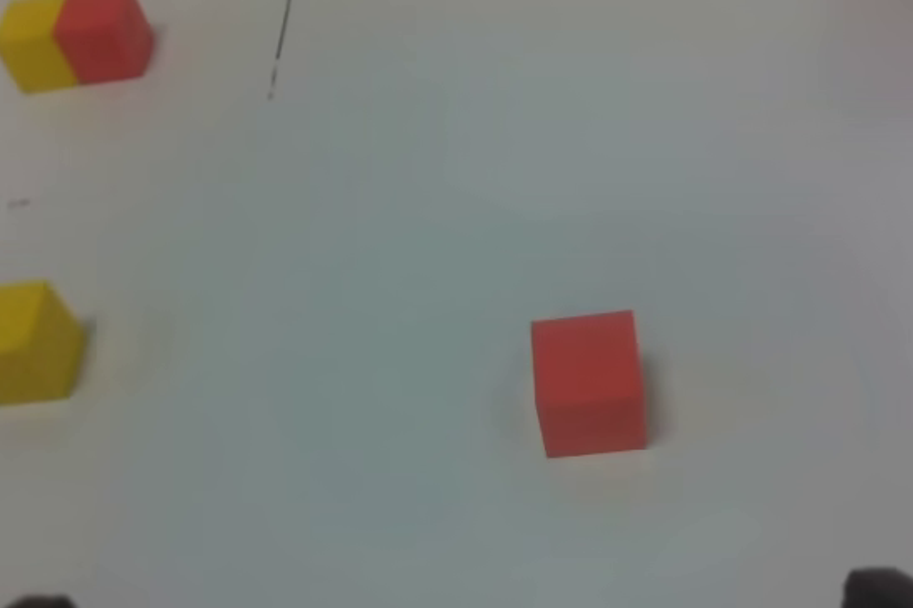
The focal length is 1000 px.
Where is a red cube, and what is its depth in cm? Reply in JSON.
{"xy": [587, 382], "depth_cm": 33.9}
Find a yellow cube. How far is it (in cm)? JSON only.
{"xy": [19, 345], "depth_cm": 39.5}
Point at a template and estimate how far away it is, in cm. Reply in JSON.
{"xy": [72, 39], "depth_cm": 53.6}
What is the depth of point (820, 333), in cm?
38.0
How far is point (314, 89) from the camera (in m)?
0.528
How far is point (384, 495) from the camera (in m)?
0.366
